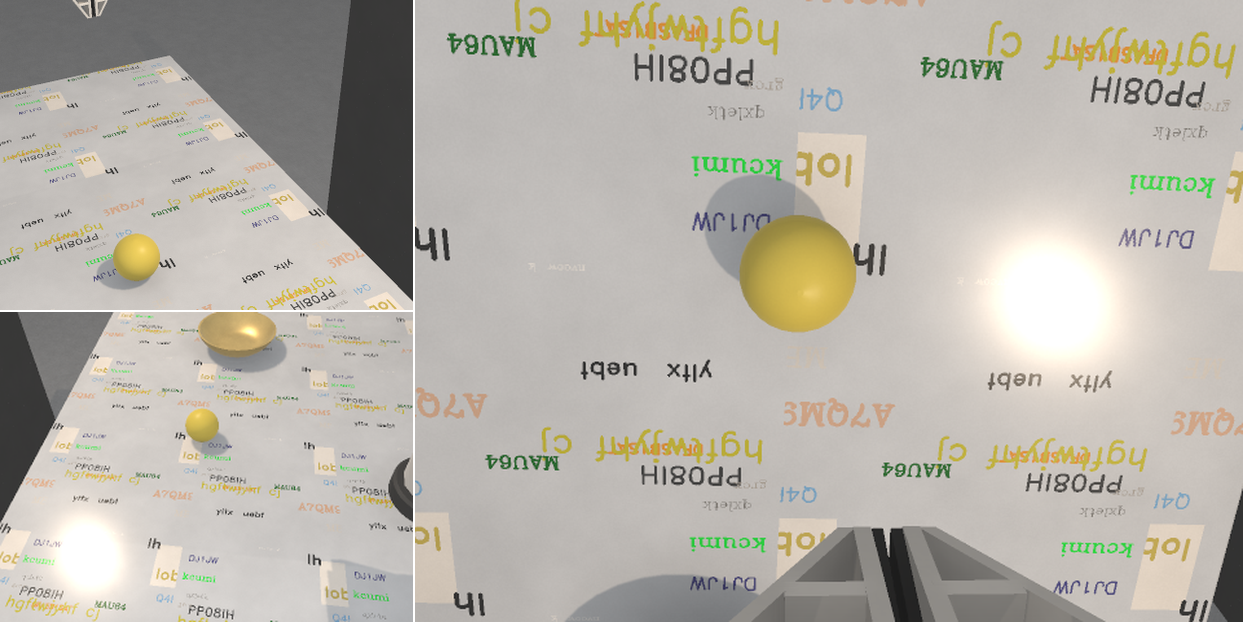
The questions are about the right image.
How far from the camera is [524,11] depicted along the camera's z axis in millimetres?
269

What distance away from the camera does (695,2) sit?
273 mm

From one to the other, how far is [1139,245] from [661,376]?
184 mm

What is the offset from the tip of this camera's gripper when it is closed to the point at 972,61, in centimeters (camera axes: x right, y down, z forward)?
(4.3, -10.9, 20.3)

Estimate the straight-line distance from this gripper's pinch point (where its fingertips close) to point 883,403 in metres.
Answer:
0.246

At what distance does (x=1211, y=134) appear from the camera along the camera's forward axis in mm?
302

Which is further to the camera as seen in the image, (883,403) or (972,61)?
(883,403)

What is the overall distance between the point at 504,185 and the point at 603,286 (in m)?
0.048

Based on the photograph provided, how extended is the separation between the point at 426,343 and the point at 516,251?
51 millimetres

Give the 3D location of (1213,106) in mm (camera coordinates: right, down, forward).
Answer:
(134, -71, 298)

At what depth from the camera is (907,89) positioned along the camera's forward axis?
0.944ft

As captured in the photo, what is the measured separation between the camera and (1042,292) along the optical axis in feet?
1.043

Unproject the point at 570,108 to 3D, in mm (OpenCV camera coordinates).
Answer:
(-87, -68, 281)

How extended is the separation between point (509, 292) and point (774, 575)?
159 mm

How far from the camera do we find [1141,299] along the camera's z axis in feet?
1.056

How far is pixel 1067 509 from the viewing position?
13.89 inches

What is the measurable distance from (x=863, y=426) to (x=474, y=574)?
172 mm

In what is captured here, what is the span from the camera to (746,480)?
336 millimetres

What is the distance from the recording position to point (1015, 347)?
12.80 inches

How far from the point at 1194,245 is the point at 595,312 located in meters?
0.222

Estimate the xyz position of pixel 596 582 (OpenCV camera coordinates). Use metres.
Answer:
(-0.097, 0.113, 0.348)
